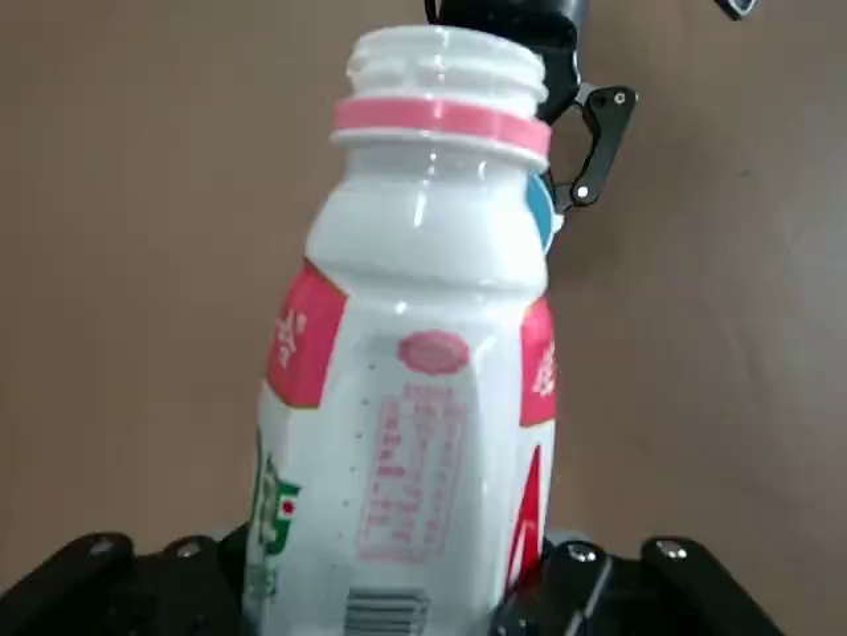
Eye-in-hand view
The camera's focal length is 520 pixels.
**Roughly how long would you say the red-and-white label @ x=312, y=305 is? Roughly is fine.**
About 1 inch.

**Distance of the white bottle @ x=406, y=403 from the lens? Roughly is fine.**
About 3 inches.

